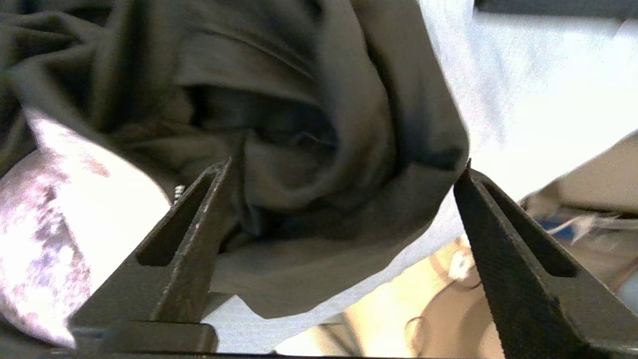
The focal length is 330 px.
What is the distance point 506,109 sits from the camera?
337mm

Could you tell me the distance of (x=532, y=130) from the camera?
1.169 ft

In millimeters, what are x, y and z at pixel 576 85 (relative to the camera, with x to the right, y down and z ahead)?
(302, -115, 378)

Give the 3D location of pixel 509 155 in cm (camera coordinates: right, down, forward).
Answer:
(20.3, -2.9, 34.7)

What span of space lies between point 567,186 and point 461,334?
0.591m

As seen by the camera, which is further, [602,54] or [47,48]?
[602,54]

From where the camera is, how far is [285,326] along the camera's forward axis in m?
0.268

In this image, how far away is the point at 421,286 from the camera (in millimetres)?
1080

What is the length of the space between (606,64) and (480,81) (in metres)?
0.216

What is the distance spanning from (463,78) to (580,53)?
184 mm

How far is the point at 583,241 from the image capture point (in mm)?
1033

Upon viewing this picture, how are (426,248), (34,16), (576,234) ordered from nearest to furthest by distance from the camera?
(34,16)
(426,248)
(576,234)

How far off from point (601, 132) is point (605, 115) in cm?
2.3

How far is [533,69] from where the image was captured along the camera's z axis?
1.140ft

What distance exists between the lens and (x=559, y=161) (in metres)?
0.397

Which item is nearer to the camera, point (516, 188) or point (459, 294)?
point (516, 188)

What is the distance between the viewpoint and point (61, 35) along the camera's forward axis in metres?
0.205

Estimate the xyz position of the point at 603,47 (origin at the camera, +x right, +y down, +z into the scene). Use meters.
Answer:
(0.343, -0.164, 0.389)

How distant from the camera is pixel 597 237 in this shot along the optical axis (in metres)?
1.017

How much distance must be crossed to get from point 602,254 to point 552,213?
196 millimetres

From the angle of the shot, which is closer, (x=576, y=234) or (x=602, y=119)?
(x=602, y=119)

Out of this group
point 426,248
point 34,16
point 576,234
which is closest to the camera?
point 34,16

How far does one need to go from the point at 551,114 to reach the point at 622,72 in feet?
0.485
